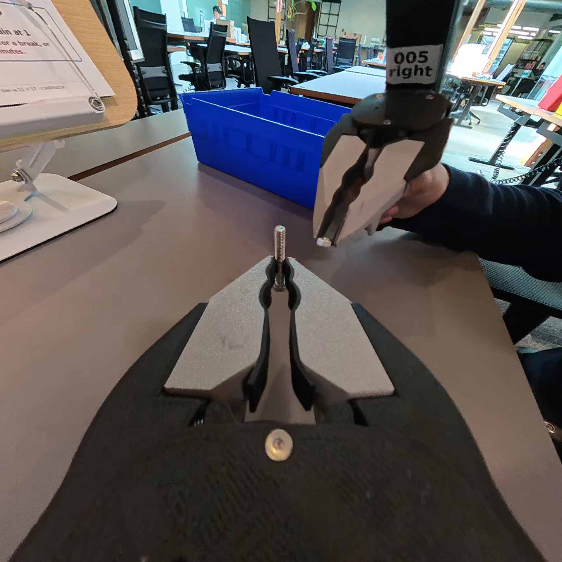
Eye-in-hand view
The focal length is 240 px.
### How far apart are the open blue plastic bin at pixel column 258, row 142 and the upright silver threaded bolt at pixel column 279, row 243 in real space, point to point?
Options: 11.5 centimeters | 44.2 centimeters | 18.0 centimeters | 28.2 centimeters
28.2 centimeters

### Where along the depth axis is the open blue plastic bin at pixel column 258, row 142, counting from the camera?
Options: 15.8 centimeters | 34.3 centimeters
34.3 centimeters

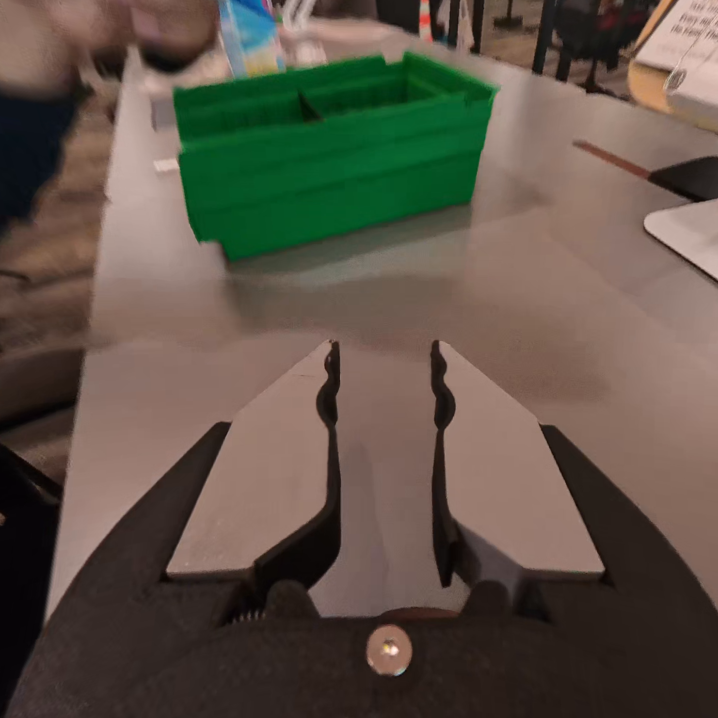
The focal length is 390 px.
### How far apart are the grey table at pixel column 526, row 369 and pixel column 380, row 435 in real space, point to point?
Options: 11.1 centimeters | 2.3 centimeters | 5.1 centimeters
11.1 centimeters

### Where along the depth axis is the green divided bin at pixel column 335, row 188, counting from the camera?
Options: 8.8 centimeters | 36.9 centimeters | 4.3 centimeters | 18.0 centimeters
36.9 centimeters

